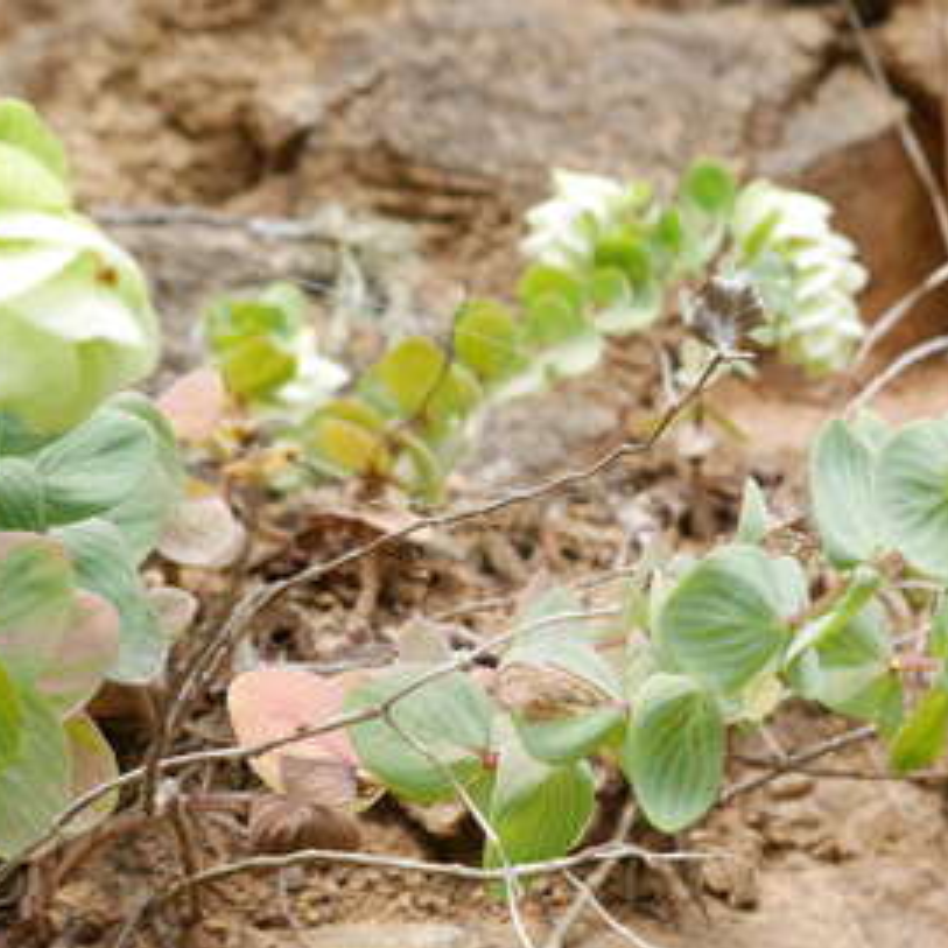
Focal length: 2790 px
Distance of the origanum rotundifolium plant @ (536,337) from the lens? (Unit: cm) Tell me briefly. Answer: In this image, the depth of the origanum rotundifolium plant @ (536,337) is roughly 49.5 cm.
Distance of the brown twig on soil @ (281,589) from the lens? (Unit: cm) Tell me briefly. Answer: In this image, the depth of the brown twig on soil @ (281,589) is roughly 37.8 cm.
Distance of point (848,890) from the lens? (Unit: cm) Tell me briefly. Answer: In this image, the depth of point (848,890) is roughly 44.6 cm.
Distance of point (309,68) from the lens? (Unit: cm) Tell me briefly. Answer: In this image, the depth of point (309,68) is roughly 62.8 cm.
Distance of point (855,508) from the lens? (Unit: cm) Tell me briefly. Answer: In this image, the depth of point (855,508) is roughly 33.7 cm.
